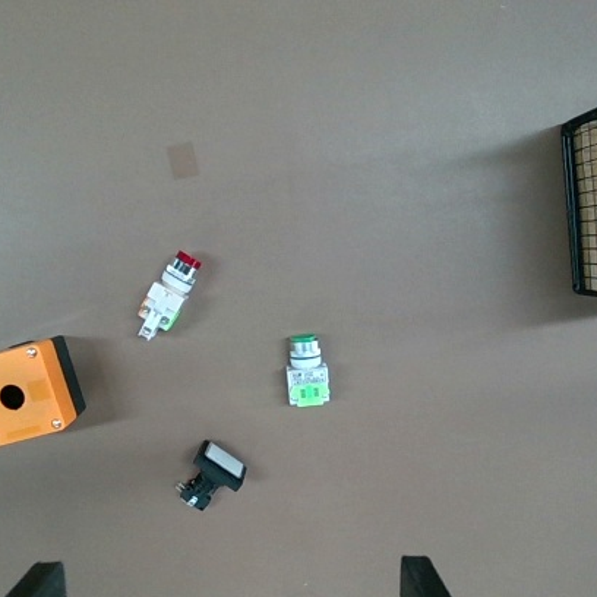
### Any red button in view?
Yes

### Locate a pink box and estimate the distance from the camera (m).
No pink box visible

